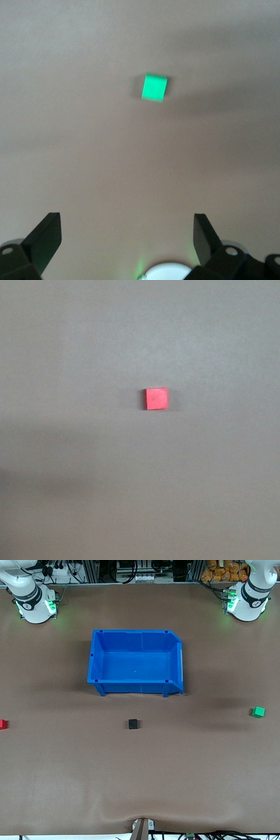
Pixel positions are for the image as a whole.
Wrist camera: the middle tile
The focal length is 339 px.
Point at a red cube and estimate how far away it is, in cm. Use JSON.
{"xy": [156, 399], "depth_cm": 56.8}
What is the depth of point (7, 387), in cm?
59.4
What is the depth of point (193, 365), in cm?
57.5
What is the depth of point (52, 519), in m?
0.643
